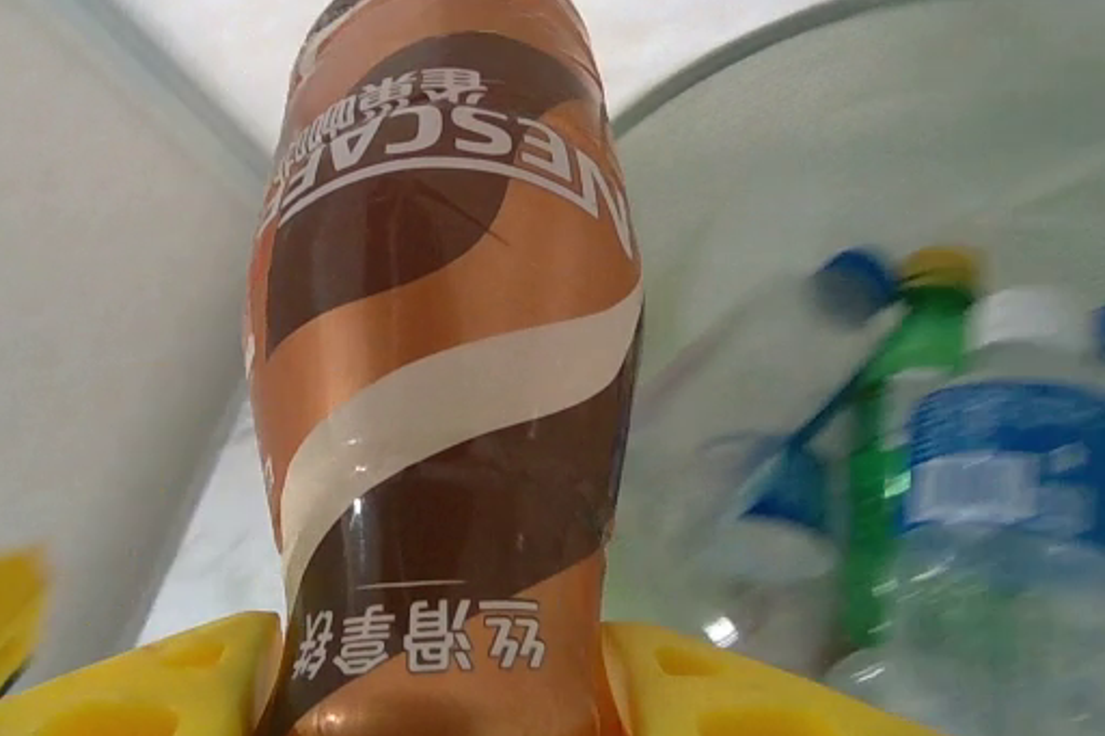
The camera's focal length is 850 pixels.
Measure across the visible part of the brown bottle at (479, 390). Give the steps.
Physical size ≈ 4.6 cm
Edges: (251, 390), (631, 390)
Size in the image = 631 − 251 = 380 px
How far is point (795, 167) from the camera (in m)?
0.33
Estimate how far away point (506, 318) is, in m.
0.09
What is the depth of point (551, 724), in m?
0.08
